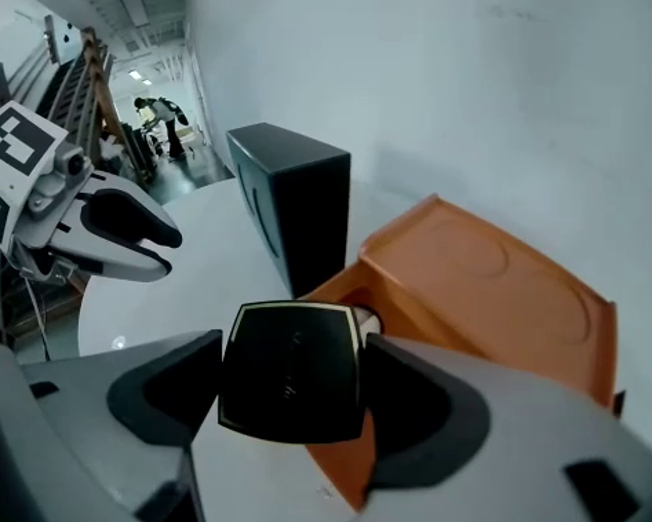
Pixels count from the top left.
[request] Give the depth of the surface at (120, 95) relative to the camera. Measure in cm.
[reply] 201.8cm
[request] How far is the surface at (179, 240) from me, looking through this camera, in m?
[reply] 0.176m
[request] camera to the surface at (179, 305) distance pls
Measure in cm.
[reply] 22.5cm
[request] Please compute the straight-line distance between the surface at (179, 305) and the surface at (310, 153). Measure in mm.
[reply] 238mm
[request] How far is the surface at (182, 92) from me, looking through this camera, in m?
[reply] 2.673m
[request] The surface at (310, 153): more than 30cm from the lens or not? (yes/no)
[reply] no
